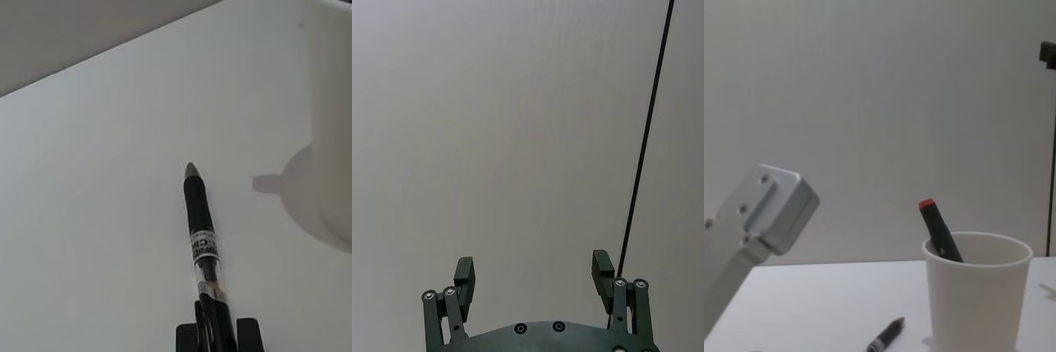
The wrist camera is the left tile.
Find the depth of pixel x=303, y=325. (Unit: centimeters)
18.8 cm, roughly.
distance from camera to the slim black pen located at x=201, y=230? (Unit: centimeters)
Around 22.3 cm.
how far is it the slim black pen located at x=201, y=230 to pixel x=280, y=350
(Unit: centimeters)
Straight line: 6.9 cm.
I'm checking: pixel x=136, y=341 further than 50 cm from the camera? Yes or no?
no
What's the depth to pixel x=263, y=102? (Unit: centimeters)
It's roughly 31.5 cm from the lens.
